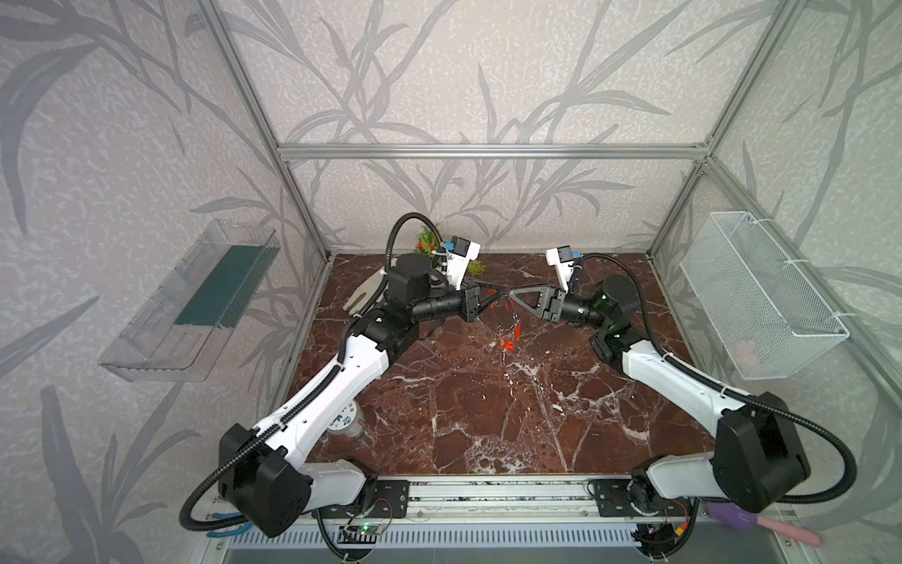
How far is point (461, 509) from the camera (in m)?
0.742
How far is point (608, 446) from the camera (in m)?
0.828
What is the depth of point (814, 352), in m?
0.649
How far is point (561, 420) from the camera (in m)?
0.867
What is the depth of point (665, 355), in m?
0.550
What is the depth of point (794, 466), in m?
0.435
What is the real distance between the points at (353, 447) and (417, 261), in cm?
54.1
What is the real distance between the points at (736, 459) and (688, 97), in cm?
86.2
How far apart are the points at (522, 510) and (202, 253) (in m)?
0.872
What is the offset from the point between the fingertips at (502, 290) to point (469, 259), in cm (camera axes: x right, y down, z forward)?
-6.5, -5.7, -5.9
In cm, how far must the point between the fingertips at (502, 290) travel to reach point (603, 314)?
19.0
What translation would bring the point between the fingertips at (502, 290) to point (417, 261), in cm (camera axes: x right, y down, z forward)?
-14.7, -4.9, -11.8
